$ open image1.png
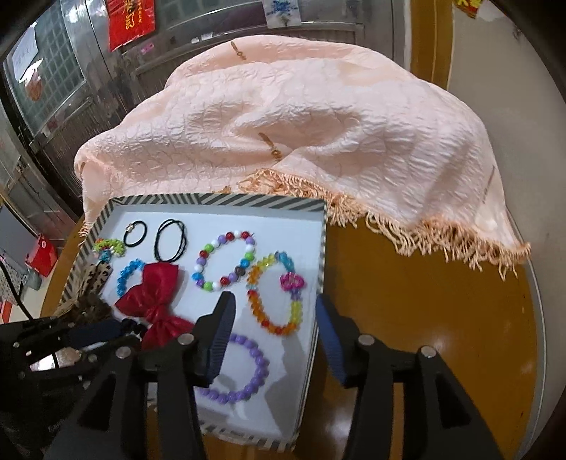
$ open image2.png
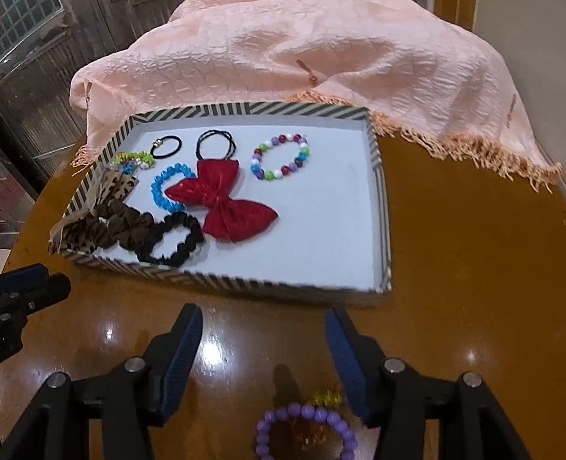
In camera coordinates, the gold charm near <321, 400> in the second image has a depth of 16.4 centimetres.
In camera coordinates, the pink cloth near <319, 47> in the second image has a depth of 31.8 centimetres.
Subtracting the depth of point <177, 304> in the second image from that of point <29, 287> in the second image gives -10.8 centimetres.
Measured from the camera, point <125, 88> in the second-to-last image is 42.4 centimetres away.
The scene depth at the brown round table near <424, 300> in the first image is 17.4 centimetres.
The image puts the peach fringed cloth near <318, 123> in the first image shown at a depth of 21.1 centimetres.
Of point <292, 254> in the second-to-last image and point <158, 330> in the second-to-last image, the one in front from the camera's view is point <158, 330> in the second-to-last image.
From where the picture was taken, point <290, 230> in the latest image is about 25.3 centimetres away.
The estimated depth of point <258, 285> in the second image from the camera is 19.5 centimetres.
